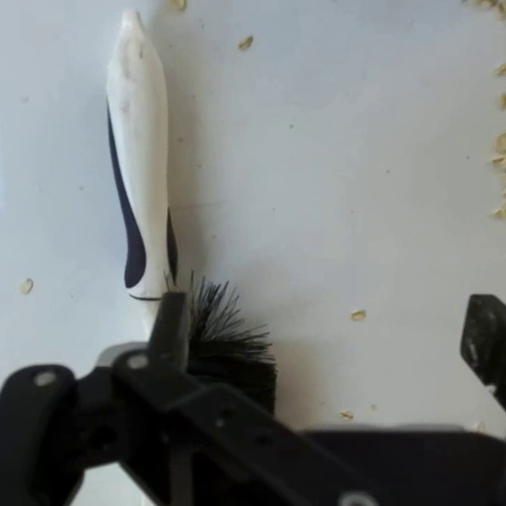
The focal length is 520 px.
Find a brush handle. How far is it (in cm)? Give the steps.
Pixel: (135, 81)
Endpoints: (113, 165), (166, 162)
Span in pixels = √((166 − 113)² + (165 − 162)²) = 53 px
Actual span ≈ 2.4 cm
Distance = focal length × actual span ÷ span in pixels = 520 × 2.4 ÷ 53 = 23.5 cm
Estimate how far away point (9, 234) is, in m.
0.262
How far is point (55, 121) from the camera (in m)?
0.243
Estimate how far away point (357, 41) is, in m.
0.232
